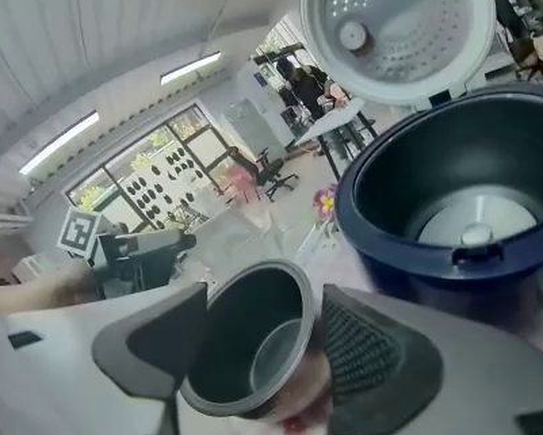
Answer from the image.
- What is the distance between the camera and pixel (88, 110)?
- 2.1 meters
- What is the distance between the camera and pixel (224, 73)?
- 4.3 meters
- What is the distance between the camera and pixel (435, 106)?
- 0.2 meters
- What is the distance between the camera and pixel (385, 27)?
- 0.2 meters
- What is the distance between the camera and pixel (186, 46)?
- 2.3 meters
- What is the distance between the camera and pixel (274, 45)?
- 3.9 meters
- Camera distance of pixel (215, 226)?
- 1.1 meters
